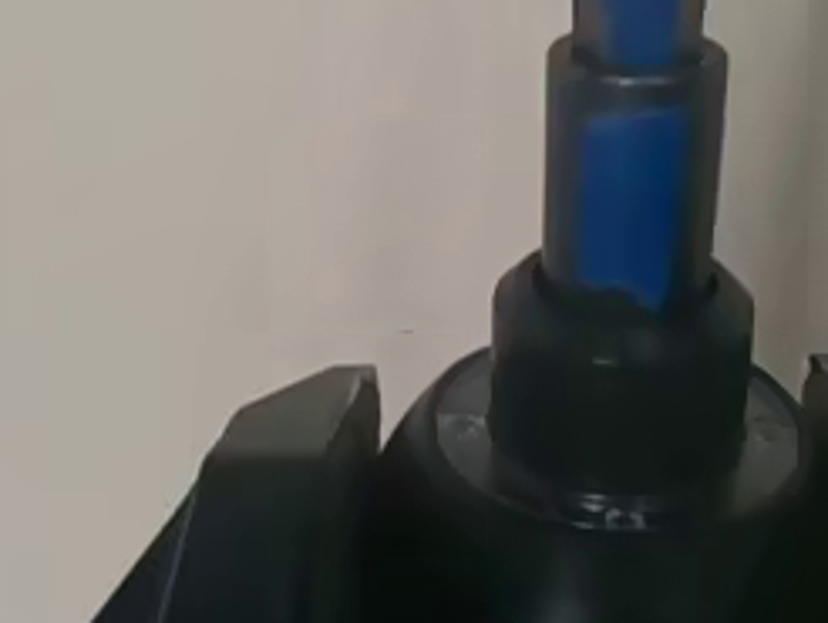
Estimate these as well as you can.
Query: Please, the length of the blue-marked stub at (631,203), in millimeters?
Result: Estimated 10 millimeters.
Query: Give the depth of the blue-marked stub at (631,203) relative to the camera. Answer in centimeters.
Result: I'd estimate 7.4 centimeters.
